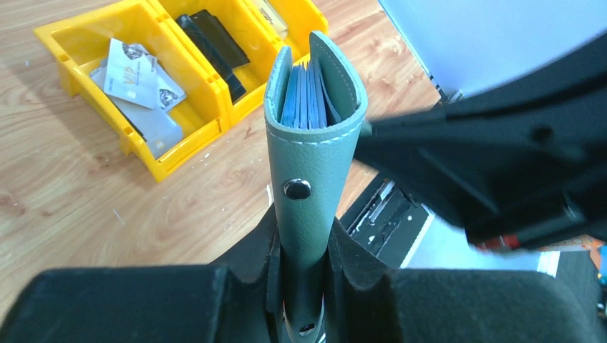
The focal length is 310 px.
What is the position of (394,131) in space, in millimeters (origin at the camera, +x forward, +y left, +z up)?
(139, -38, 19)

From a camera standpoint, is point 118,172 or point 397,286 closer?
point 397,286

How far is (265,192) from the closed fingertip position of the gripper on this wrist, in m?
0.319

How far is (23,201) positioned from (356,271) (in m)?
0.388

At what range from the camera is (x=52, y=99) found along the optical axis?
13.73 inches

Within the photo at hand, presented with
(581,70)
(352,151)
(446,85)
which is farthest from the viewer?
(446,85)

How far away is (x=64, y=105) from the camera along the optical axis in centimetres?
35.3

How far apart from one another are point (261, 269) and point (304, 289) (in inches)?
1.25

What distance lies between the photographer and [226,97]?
387 mm

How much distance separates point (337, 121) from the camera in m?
0.081

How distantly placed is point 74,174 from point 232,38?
11.03 inches

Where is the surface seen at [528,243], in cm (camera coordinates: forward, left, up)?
(14.3, -10.3, -3.2)

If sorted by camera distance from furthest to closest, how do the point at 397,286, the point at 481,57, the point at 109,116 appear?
the point at 481,57
the point at 109,116
the point at 397,286

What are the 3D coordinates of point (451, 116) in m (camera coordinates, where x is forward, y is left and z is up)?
(0.137, -0.063, 0.026)

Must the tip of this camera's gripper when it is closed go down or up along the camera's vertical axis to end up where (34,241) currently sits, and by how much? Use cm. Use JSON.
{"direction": "down", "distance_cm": 4.9}

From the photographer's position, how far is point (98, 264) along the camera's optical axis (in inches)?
13.18

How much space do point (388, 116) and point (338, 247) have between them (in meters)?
0.078

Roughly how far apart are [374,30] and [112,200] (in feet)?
2.050

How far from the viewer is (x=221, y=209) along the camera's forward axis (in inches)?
16.57

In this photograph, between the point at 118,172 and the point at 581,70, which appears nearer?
the point at 581,70

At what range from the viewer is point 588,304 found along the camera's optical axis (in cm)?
291.2

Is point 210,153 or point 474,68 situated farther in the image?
point 474,68

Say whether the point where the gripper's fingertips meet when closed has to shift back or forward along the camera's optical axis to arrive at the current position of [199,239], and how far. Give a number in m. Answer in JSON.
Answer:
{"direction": "forward", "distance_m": 0.248}

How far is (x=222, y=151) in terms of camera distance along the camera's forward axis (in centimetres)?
44.1

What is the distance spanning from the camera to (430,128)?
0.135 metres

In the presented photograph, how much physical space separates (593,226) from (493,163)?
43 mm

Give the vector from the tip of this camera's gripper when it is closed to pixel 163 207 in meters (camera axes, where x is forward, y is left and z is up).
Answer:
(0.234, 0.180, -0.022)
